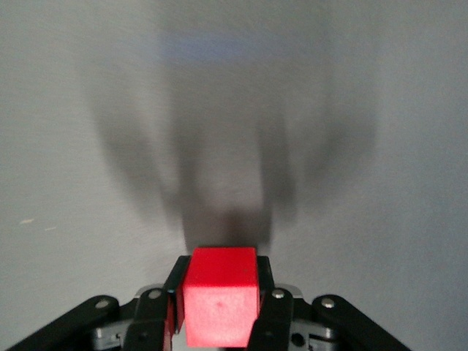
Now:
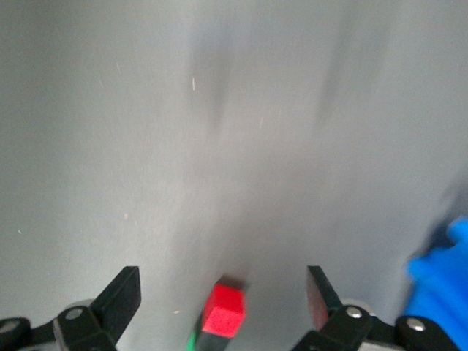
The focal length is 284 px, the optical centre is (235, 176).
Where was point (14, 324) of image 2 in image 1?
on the gripper
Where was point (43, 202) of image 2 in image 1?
out of view
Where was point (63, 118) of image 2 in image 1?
out of view
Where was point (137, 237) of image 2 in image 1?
[66, 250]
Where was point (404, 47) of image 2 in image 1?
out of view
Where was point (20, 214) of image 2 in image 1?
out of view
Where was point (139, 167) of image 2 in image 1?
[6, 118]
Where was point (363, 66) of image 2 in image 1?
out of view
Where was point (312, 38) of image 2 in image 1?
out of view
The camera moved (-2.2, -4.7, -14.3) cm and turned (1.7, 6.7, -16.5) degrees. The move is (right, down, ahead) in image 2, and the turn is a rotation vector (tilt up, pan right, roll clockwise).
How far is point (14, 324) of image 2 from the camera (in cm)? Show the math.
Same point in image 1: it moves with the camera, so can't triangulate
Depth ≈ 9.8 cm
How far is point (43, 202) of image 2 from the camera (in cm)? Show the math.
Same point in image 1: out of view, so can't triangulate
Depth ≈ 27.0 cm
